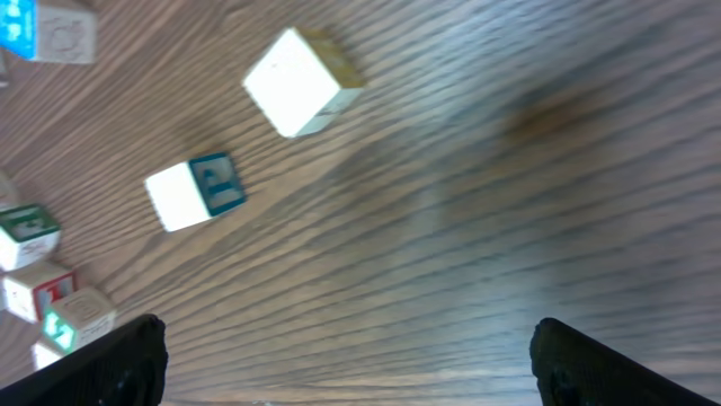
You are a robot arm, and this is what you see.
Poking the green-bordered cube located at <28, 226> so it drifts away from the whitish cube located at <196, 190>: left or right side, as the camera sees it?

Right

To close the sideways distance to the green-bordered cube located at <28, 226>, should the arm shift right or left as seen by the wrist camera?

Left

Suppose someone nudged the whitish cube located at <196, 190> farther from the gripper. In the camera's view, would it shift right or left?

Left

